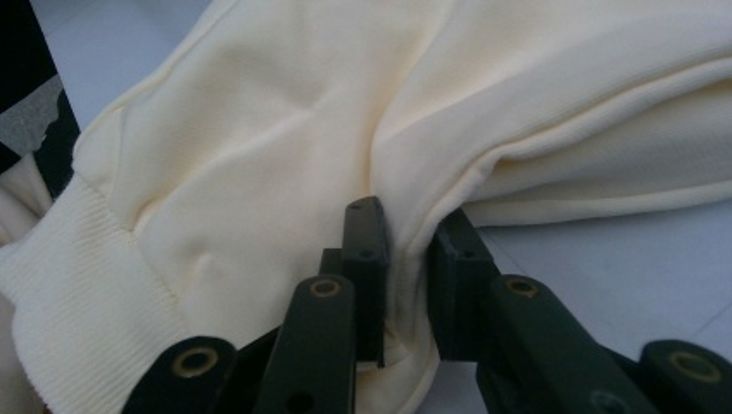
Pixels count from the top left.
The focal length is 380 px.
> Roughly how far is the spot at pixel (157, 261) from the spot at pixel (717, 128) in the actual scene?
around 0.149 meters
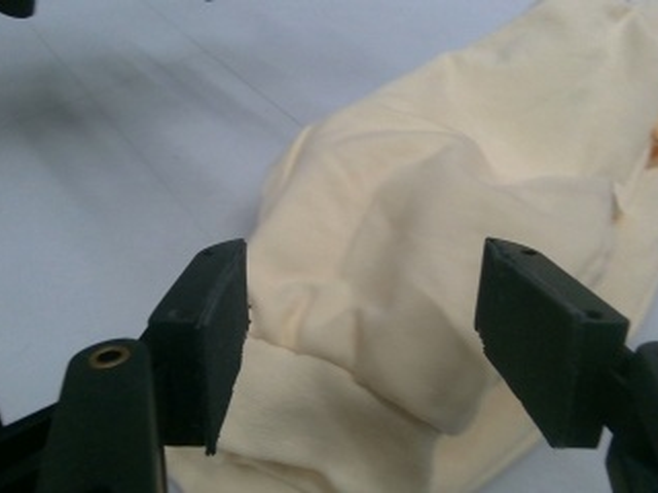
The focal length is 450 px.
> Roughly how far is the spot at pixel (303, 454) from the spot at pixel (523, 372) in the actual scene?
around 0.076 meters
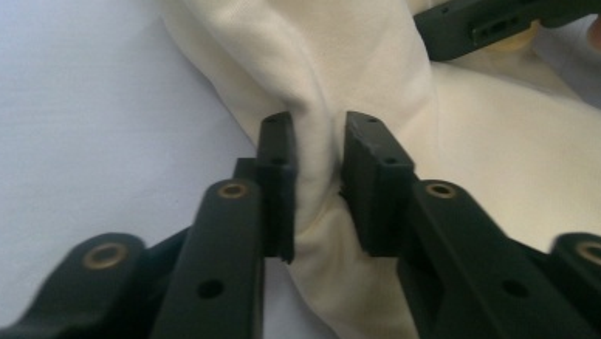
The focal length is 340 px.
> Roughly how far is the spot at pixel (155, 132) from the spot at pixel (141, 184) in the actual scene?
around 0.019 meters
